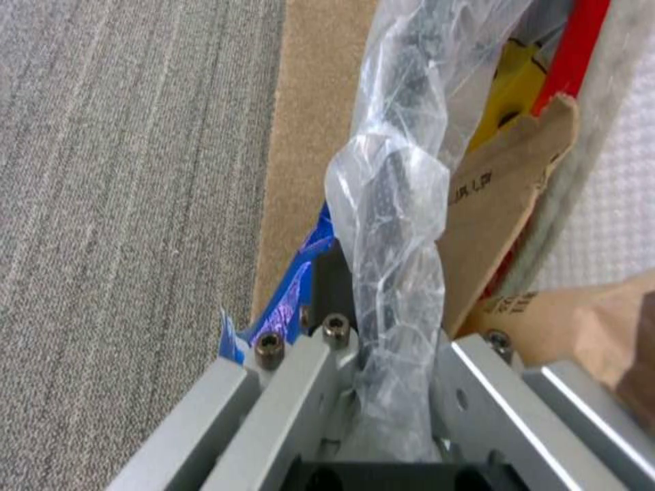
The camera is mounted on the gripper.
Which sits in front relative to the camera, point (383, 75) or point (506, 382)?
Point (506, 382).
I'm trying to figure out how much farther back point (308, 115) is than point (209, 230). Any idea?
About 6.6 cm.
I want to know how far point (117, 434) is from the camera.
About 35.1 cm.
